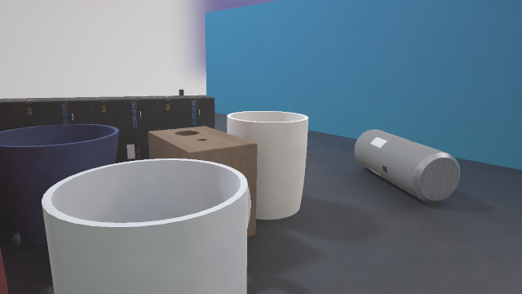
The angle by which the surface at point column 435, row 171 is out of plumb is 0°.
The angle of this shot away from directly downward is 77°.
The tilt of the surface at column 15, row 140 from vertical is 10°.
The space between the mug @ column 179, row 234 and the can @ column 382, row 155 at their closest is 0.194 m.
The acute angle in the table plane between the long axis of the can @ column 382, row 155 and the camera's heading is 12°.
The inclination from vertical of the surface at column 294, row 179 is 3°.
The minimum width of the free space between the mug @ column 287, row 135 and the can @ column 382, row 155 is 0.107 m.
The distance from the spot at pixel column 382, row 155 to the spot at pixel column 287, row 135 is 0.160 m.
